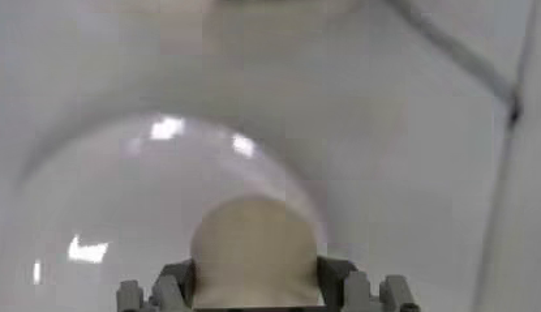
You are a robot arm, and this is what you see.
From the camera, how far is the surface at column 310, row 219?
[1] 67.3 in
[2] 41.7 in
[3] 16.0 in
[4] 25.9 in
3
i need the depth for the surface at column 269, row 110
[1] 8.1 in
[2] 11.7 in
[3] 5.7 in
[4] 16.9 in
4
What distance separates the surface at column 475, row 260 from the camera?
[1] 11.7 in
[2] 17.3 in
[3] 8.0 in
2
